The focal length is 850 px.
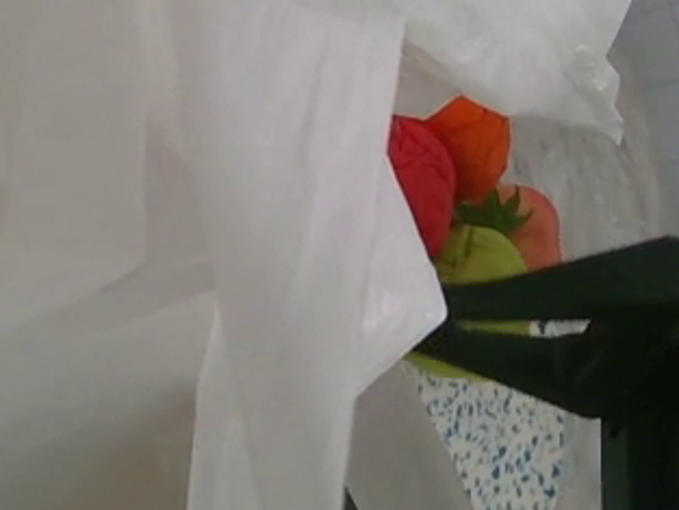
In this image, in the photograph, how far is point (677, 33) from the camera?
2.343 ft

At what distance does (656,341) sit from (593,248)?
0.38m

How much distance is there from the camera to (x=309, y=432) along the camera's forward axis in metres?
0.09

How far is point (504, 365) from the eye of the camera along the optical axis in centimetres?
23.2

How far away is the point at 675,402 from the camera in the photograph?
214 mm

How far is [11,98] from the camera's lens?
0.25m

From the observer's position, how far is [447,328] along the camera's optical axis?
224 millimetres

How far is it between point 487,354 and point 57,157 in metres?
0.14

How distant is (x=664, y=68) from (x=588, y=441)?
1.167ft

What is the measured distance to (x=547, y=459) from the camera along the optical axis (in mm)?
474

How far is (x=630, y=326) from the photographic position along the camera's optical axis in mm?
208

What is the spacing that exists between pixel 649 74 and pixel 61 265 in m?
0.61

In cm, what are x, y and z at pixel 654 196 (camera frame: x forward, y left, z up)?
(68.8, -24.5, 4.7)

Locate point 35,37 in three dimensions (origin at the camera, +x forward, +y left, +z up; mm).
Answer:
(243, 91, 65)

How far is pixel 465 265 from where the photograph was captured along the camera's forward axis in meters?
0.36

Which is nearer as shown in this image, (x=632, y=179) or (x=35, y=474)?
(x=35, y=474)

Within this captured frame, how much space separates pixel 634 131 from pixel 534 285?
51.8cm

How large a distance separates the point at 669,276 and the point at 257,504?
152 mm

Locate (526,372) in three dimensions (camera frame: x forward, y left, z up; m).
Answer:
(0.234, -0.049, -0.030)
